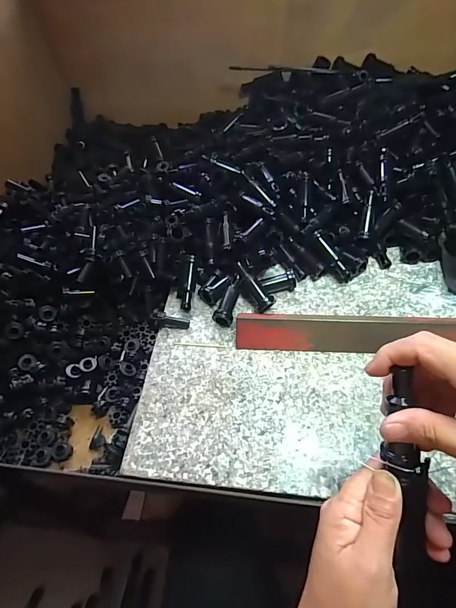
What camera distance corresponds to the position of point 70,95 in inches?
26.67

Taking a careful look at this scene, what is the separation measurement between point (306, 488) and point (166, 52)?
68.6 cm

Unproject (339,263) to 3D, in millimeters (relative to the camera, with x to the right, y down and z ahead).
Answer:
(139, -51, 467)

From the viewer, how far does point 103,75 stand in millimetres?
669

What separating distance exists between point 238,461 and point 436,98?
22.76 inches

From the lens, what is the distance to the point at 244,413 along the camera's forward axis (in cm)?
38.0

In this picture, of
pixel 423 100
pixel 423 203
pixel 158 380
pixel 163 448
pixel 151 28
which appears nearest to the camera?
pixel 163 448

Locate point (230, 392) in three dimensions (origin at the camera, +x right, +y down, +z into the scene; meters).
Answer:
(0.002, 0.093, 0.396)

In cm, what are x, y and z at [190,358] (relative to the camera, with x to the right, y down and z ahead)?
(-4.3, 6.2, 42.6)

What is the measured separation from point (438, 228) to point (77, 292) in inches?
18.26

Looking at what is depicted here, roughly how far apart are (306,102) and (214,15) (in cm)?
20.1

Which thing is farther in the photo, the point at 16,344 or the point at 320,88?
the point at 320,88

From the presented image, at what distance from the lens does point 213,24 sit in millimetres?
585

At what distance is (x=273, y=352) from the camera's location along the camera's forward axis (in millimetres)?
422

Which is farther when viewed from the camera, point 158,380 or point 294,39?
point 294,39

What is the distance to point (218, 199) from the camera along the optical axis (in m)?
0.511

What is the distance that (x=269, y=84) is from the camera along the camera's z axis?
61.3 centimetres

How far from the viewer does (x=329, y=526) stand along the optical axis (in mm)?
240

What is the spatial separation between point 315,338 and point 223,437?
0.495 feet

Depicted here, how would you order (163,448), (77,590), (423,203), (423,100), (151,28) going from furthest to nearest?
(77,590), (151,28), (423,100), (423,203), (163,448)

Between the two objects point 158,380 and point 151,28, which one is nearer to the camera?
point 158,380

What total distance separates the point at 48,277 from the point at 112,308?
3.35 inches

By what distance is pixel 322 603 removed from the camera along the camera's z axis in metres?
0.217
